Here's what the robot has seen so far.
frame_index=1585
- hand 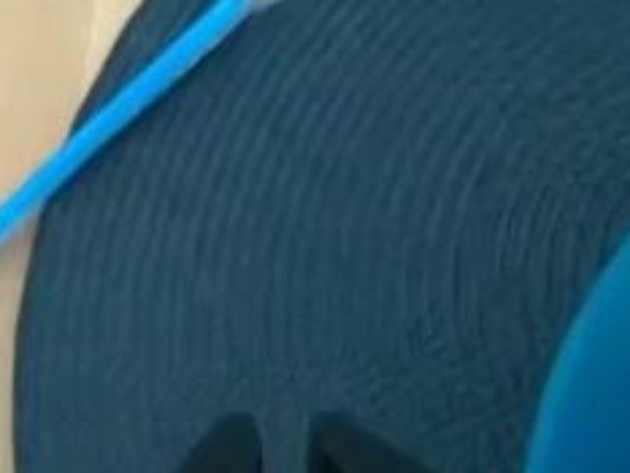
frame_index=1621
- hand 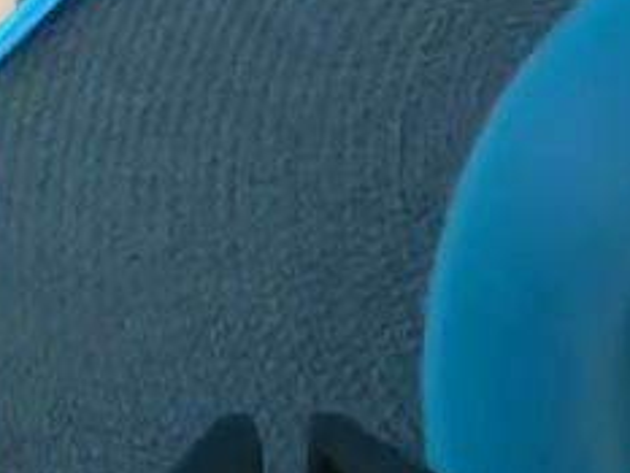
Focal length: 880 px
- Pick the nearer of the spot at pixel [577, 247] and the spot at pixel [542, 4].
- The spot at pixel [577, 247]
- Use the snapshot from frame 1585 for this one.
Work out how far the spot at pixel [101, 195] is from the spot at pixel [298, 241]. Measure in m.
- 0.056 metres
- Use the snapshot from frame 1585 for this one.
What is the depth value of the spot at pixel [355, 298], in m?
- 0.213 metres
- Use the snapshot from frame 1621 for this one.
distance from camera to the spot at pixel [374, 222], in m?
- 0.202 metres
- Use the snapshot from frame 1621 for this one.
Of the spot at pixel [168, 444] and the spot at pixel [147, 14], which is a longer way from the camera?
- The spot at pixel [147, 14]
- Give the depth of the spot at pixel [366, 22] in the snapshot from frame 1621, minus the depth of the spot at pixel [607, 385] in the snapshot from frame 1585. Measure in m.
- 0.065 metres
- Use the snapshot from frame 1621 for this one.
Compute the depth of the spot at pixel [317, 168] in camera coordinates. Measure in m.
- 0.208 metres
